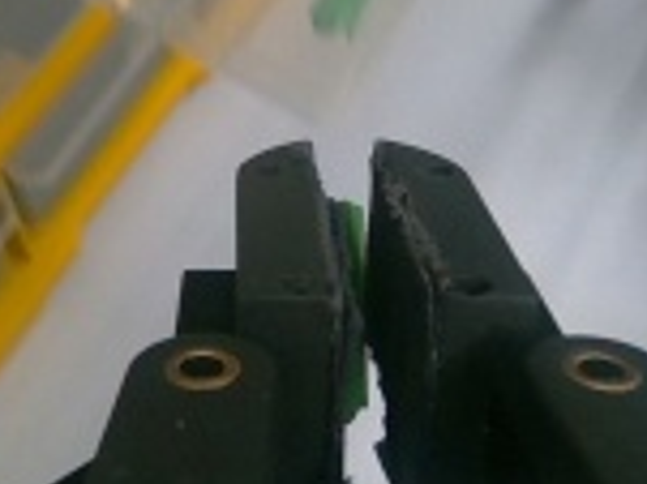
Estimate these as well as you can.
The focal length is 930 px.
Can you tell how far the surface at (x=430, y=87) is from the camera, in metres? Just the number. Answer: 0.426
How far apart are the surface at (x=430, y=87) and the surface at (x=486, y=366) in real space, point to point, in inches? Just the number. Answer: 14.0
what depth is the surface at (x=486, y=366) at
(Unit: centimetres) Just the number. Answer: 8.1
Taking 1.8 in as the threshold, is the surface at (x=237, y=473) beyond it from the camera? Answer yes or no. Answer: yes
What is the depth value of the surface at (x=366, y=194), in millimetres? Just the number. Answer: 402
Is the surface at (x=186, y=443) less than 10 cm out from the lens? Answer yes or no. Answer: yes
